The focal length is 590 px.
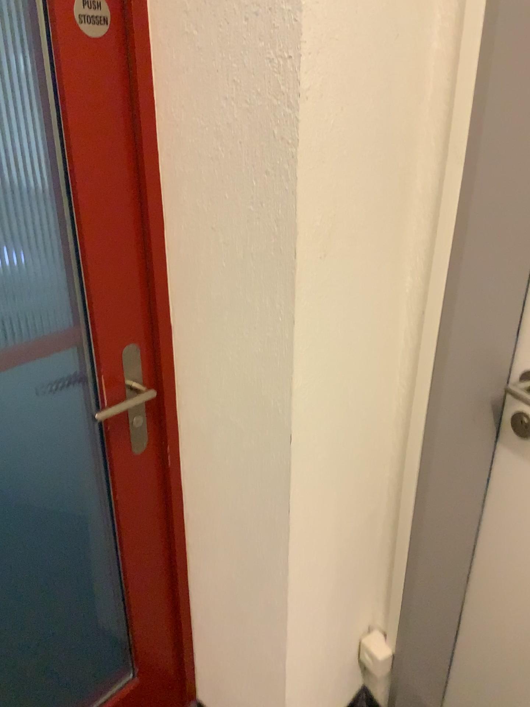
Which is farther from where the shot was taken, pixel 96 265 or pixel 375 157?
pixel 96 265

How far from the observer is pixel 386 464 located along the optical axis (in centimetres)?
124

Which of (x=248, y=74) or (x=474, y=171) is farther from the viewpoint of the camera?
(x=474, y=171)

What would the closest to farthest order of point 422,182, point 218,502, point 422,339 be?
point 422,182, point 422,339, point 218,502

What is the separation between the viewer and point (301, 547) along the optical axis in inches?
42.8

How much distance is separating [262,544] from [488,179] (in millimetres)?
739

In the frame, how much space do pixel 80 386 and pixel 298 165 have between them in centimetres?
61

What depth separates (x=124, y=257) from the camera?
1006 millimetres

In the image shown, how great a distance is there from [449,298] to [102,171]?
0.60 metres

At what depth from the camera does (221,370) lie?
3.36 feet

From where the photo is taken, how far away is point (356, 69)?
80 centimetres

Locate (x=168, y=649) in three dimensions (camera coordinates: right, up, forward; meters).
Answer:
(-0.23, -0.74, 1.43)

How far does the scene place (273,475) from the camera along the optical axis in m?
1.01

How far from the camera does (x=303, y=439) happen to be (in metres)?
0.99

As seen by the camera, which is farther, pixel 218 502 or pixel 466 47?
pixel 218 502

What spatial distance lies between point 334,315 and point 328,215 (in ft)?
0.55

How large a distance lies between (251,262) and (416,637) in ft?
3.20

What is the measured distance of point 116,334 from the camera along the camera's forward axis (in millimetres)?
1040

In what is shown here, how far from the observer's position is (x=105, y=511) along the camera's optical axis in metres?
1.31

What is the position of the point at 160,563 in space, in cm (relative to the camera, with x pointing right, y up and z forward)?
(-23, -48, 130)

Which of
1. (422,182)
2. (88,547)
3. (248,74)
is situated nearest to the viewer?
(248,74)

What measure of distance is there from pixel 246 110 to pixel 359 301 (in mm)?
360

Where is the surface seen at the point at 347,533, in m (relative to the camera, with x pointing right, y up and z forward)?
(0.17, -0.38, 1.21)
